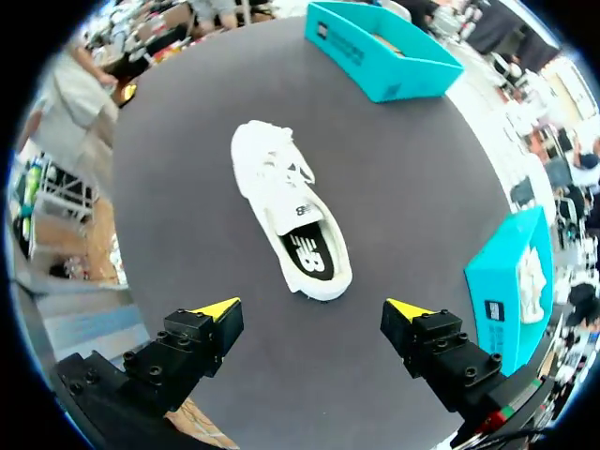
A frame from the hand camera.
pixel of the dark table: 403,169
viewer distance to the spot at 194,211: 29 centimetres
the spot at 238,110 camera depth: 33 centimetres
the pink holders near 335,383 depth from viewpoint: Pink holders not found
